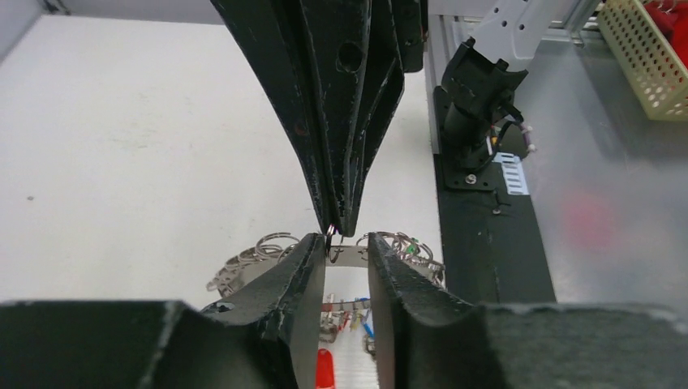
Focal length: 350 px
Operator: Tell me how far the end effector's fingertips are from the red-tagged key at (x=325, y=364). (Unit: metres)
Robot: 0.253 m
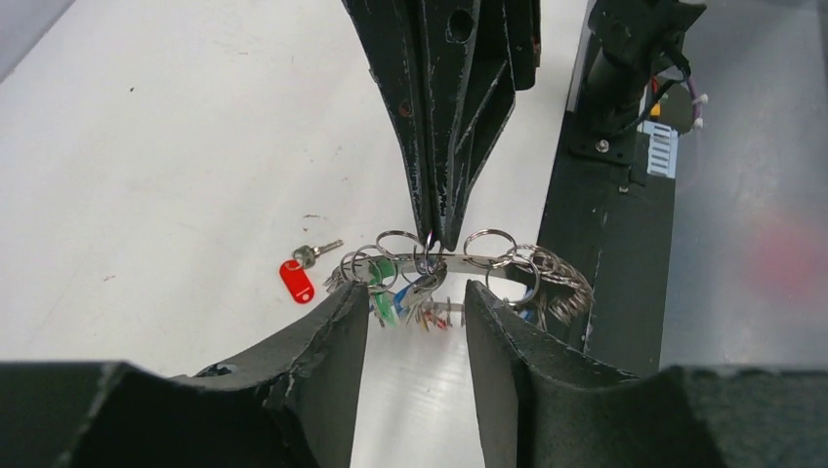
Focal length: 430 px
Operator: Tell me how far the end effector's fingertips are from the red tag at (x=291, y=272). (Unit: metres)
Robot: 0.298 m
